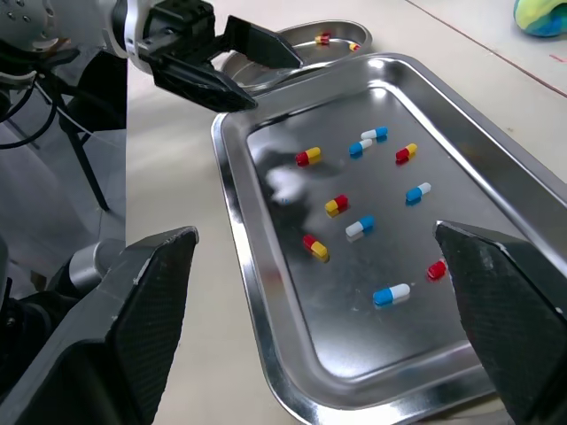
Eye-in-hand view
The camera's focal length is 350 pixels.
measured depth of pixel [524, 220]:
225 mm
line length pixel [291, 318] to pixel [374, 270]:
63 mm
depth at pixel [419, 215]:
248 mm
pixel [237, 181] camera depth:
284 mm
